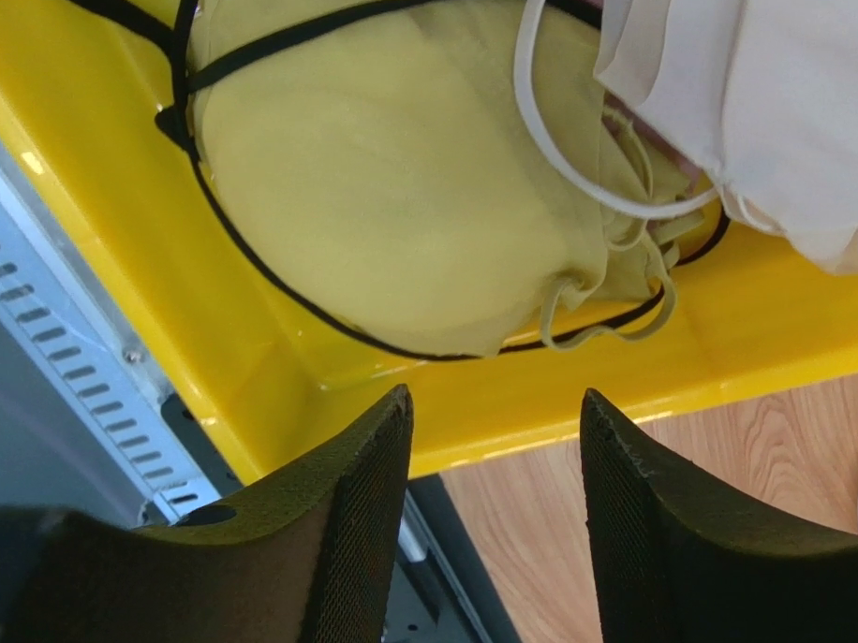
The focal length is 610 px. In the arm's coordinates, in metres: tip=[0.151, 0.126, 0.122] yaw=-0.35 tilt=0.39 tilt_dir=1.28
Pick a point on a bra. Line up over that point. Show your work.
Bra: at (369, 189)
Where the gripper would land: (501, 293)
Offset right in the picture ≈ -0.040 m
Offset up in the picture ≈ 0.036 m
Picture right, in the arm's axes = (cos(yaw), sin(yaw)) = (cos(-0.35), sin(-0.35)) = (0.939, -0.343)
Picture up, in the arm's axes = (-sin(yaw), cos(yaw)) = (0.343, 0.939)
Move = offset right × picture right + offset up × picture up = -0.040 × (0.939, -0.343) + 0.036 × (0.343, 0.939) = (-0.025, 0.048) m
New position = tip + move = (0.151, 0.126) + (-0.025, 0.048) = (0.126, 0.174) m
Distance to move = √((-0.025)² + 0.048²) = 0.054 m
Lined up to begin with (within 0.02 m)? 0.054 ≥ 0.02, so no
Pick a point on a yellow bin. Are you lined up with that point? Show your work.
Yellow bin: at (763, 343)
Where the gripper would land: (501, 293)
Offset right in the picture ≈ 0.094 m
Offset up in the picture ≈ -0.021 m
Picture right, in the arm's axes = (cos(yaw), sin(yaw)) = (cos(-0.35), sin(-0.35)) = (0.939, -0.343)
Picture up, in the arm's axes = (-sin(yaw), cos(yaw)) = (0.343, 0.939)
Move = offset right × picture right + offset up × picture up = 0.094 × (0.939, -0.343) + (-0.021) × (0.343, 0.939) = (0.081, -0.052) m
New position = tip + move = (0.151, 0.126) + (0.081, -0.052) = (0.232, 0.074) m
Distance to move = √(0.081² + (-0.052)²) = 0.096 m
Lined up (within 0.02 m)? 0.096 ≥ 0.02, so no
